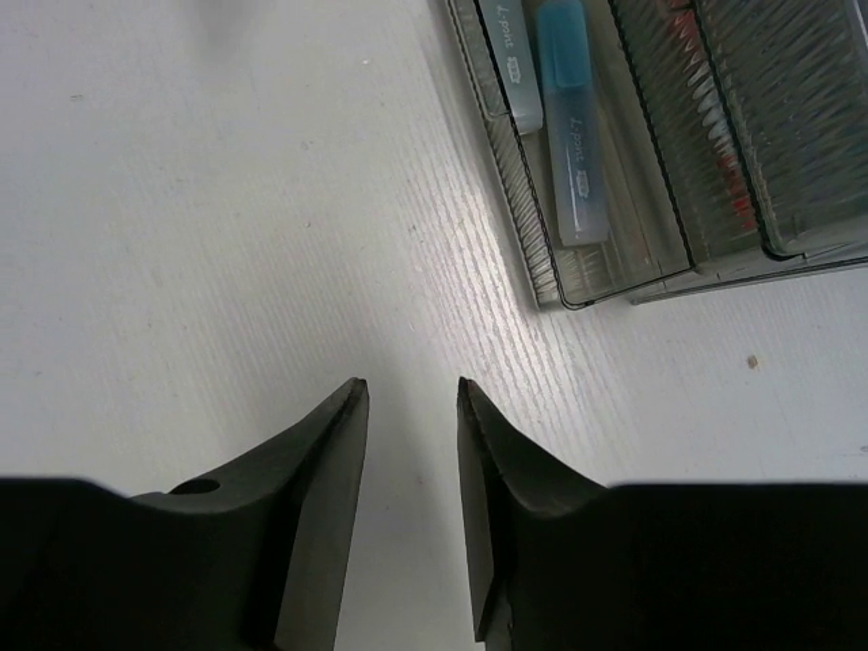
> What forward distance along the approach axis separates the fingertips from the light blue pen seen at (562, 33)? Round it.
around 19 cm
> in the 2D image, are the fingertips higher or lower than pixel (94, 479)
higher
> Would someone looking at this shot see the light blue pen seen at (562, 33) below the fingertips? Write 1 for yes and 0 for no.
0
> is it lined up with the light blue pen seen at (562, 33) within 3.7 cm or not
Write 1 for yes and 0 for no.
0
